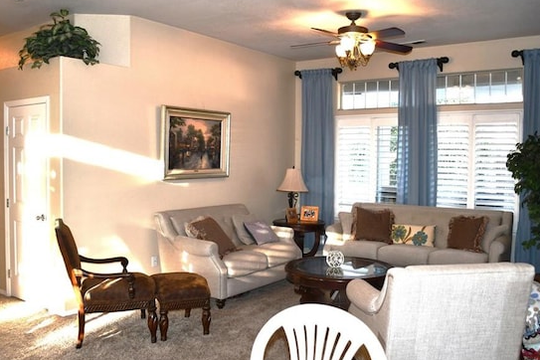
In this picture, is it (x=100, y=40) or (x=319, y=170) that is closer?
(x=100, y=40)

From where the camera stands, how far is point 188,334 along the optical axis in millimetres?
4309

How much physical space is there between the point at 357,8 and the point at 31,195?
3659 mm

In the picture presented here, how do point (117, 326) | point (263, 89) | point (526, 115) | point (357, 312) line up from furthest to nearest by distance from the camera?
point (263, 89), point (526, 115), point (117, 326), point (357, 312)

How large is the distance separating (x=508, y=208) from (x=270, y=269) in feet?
9.99

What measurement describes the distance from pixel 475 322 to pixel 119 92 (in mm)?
3883

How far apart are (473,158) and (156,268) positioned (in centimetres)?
407

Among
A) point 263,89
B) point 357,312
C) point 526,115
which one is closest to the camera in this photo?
point 357,312

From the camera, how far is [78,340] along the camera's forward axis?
4041mm

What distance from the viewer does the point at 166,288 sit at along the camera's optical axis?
419 centimetres

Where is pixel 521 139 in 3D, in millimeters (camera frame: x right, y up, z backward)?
(3026, 485, -6158)

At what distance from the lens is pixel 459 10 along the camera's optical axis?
4.98 m

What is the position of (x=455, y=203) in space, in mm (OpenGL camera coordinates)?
(2376, -298, -6552)

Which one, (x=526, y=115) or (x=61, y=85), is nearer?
(x=61, y=85)

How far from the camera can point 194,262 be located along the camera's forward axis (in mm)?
5129

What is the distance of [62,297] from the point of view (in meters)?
4.73

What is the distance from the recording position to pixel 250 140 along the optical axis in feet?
22.6

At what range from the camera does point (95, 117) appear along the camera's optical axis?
16.2 feet

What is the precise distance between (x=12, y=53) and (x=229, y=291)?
12.5ft

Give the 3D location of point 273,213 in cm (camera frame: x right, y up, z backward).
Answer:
(6, -48, -744)

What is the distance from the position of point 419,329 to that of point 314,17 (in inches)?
137

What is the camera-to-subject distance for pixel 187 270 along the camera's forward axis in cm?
520

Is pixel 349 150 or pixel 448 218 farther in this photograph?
pixel 349 150
